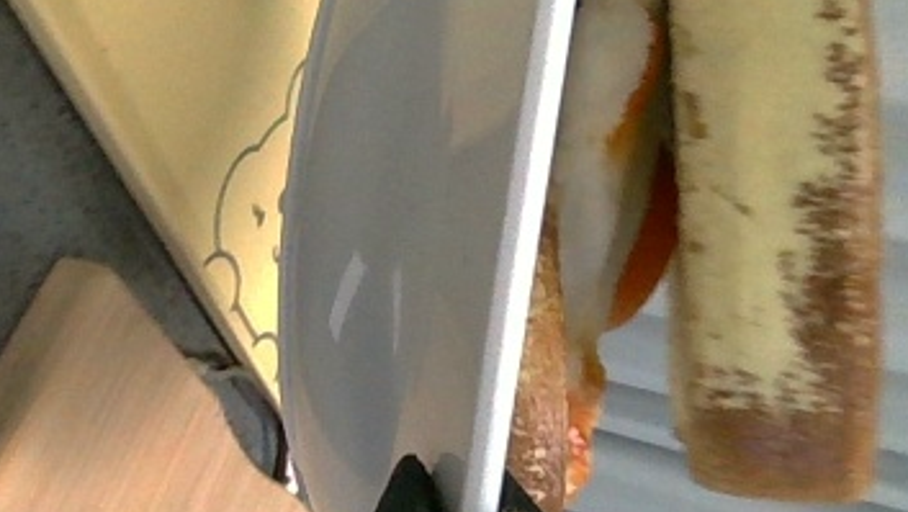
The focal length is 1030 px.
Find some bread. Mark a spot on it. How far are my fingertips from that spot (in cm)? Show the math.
Where the fingertips would meet: pixel (453, 497), depth ~ 10.2 cm
Bread: pixel (775, 289), depth ~ 11.2 cm
Forward = object depth - fingertip depth = 11.2 - 10.2 = 1.0 cm
Right of the fingertips ~ 3.6 cm
Down from the fingertips ~ -2.1 cm
Straight-line distance = sqrt(forward**2 + right**2 + down**2) = sqrt(1.0**2 + 3.6**2 + (-2.1)**2) = 4.3 cm
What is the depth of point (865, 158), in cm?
10.9
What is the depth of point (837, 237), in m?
0.110
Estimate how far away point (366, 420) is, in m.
0.129
